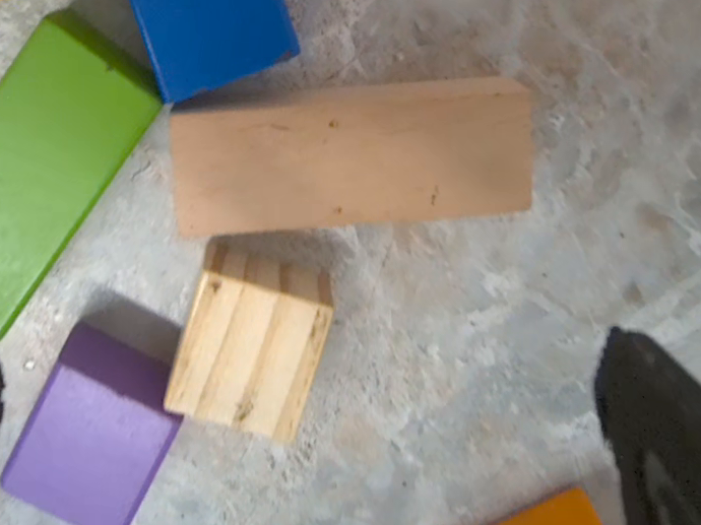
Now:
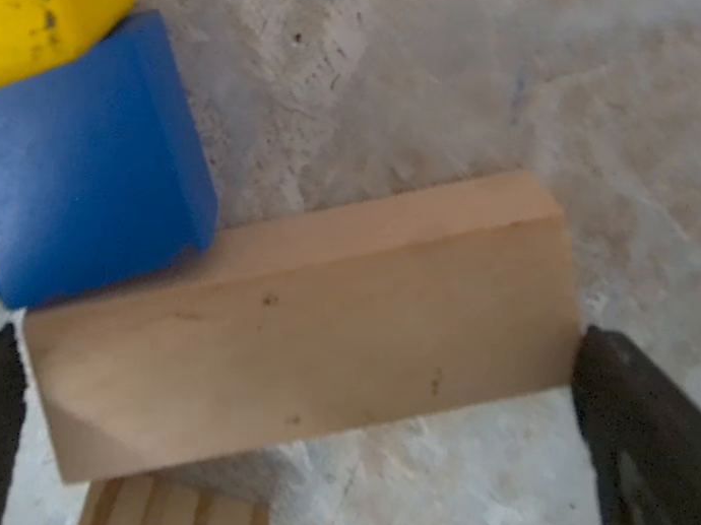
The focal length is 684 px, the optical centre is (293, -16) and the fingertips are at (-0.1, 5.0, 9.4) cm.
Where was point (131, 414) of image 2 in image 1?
[234, 191]
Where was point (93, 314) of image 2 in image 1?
[215, 118]
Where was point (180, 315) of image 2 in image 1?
[273, 125]
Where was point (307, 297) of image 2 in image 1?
[358, 124]
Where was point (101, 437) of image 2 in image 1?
[213, 204]
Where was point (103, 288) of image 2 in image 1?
[223, 99]
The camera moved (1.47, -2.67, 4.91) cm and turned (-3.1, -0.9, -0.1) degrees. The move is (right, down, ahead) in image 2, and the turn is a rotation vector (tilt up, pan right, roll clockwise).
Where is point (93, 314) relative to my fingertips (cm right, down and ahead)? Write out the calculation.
In image 1: (215, 118)
Lens distortion: small
Without the rotation = (215, 118) rotated by (3.1, 0.9, 0.1) degrees = (226, 80)
Disparity in y = 80 - 314 = -234 px
Pixels from centre = 80 - (-16) = 96 px
Depth = (focal length * move down - pixels from centre * move ahead) / disparity = (684 * (-2.67) - 96 * 4.91) / (-234) = (-1826.28 - 471.36) / (-234) = -2297.64 / (-234) = 9.8 cm
Right of the camera ≈ -2.8 cm
Down from the camera ≈ 4.4 cm
From the fingertips = (right, down, depth) - fingertips = (-2.8, 4.4, 9.8) - (-0.1, 5.0, 9.4) = (-2.7, -0.6, 0.4) cm
Between the fingers? maybe
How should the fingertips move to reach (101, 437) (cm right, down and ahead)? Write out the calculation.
In image 1: (213, 204)
Lens distortion: small
Without the rotation = (213, 204) rotated by (3.1, 0.9, 0.1) degrees = (225, 163)
Disparity in y = 163 - 437 = -274 px
Pixels from centre = 163 - (-16) = 179 px
Depth = (focal length * move down - pixels from centre * move ahead) / disparity = (684 * (-2.67) - 179 * 4.91) / (-274) = (-1826.28 - 878.89) / (-274) = -2705.17 / (-274) = 9.9 cm
Right of the camera ≈ -2.8 cm
Down from the camera ≈ 6.1 cm
From the fingertips = (right, down, depth) - fingertips = (-2.8, 6.1, 9.9) - (-0.1, 5.0, 9.4) = (-2.7, 1.1, 0.5) cm
Between the fingers? maybe
